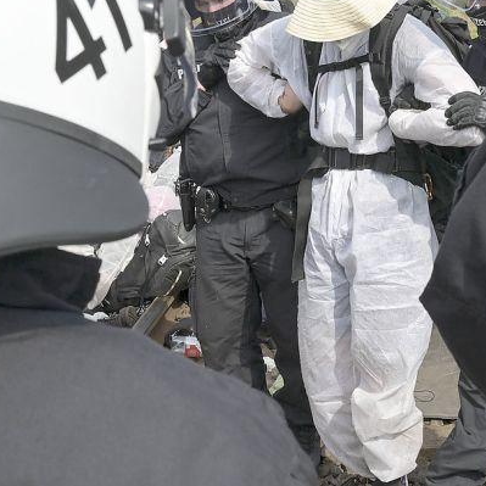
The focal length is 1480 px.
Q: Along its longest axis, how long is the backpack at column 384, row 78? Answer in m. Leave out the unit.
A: 0.64
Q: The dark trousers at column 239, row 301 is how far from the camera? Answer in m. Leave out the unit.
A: 4.45
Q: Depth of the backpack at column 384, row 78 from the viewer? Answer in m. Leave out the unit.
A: 4.05
